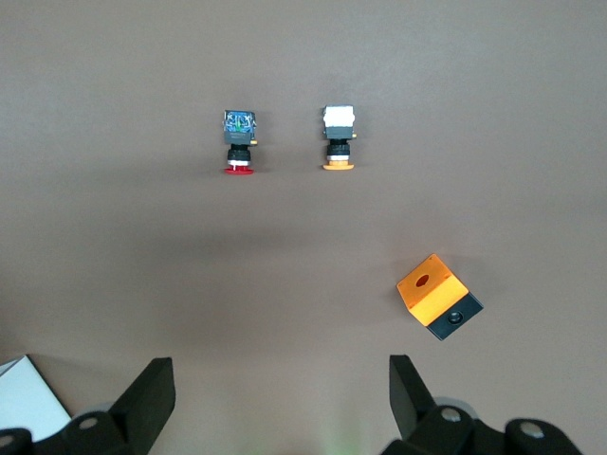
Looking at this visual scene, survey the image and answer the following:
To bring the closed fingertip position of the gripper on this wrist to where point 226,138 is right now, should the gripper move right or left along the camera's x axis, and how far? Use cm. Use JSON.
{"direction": "left", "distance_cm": 8.6}

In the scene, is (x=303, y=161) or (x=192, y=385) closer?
(x=303, y=161)

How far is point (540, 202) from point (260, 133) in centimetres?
38.6

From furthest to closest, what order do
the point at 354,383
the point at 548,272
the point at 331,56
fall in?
the point at 354,383 > the point at 548,272 > the point at 331,56

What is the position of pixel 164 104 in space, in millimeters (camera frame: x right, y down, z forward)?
(-179, -158, 462)

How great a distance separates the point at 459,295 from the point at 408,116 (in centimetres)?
23.3

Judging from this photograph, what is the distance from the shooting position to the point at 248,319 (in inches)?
21.88

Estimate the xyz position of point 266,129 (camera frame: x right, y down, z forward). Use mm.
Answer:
(-51, -128, 470)

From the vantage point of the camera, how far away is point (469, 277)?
0.529 metres

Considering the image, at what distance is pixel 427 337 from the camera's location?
1.839ft

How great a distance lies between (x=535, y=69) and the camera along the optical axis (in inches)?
17.44

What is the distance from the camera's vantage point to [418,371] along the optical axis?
0.579 metres

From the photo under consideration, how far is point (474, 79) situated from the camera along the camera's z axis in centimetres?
44.8

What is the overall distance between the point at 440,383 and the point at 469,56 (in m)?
0.480

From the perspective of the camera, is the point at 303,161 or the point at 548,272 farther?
the point at 548,272

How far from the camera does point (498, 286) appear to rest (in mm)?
532

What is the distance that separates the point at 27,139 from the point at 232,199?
27.8 cm

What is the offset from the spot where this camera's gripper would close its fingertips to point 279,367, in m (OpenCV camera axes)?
(-0.031, 0.160, 0.417)

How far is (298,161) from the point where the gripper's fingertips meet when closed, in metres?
0.351

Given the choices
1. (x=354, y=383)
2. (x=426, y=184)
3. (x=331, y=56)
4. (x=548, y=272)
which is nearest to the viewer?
(x=331, y=56)

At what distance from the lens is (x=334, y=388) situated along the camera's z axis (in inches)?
23.32

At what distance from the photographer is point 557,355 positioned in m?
0.566

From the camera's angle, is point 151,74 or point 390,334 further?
point 390,334

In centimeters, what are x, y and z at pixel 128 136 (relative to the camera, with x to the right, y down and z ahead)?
(-23.1, -12.0, 47.5)

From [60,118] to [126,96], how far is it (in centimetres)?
9.5

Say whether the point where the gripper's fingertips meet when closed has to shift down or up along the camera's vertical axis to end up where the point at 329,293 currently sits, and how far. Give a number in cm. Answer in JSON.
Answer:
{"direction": "down", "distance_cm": 3.5}

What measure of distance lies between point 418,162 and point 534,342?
1.121ft
